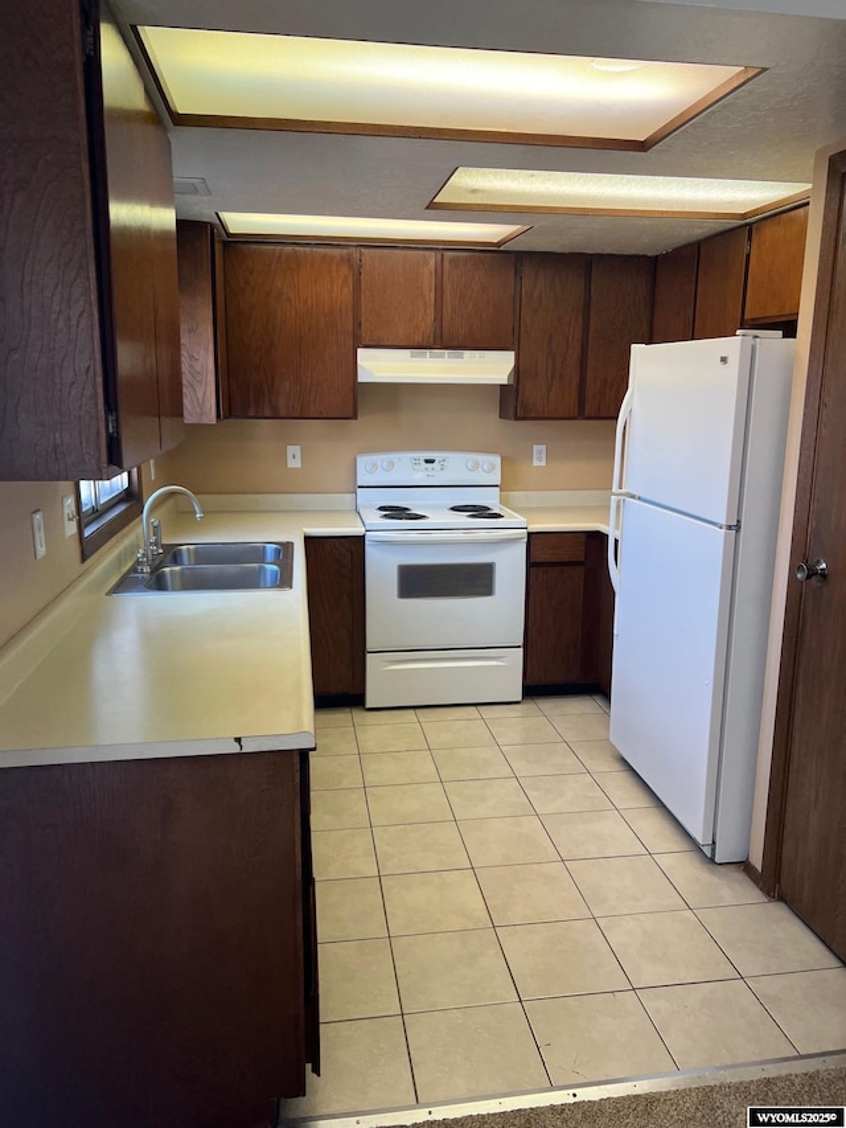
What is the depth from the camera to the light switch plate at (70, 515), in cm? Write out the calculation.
Edges: (68, 495), (72, 535)
True size across the view ≈ 11.5 cm
Size in pixels = sqrt((72 - 68)^2 + (535 - 495)^2) = 40 px
Focal length ≈ 820 px
Depth = focal length * true size / size in pixels = 820 * 11.5 / 40 = 235.8 cm
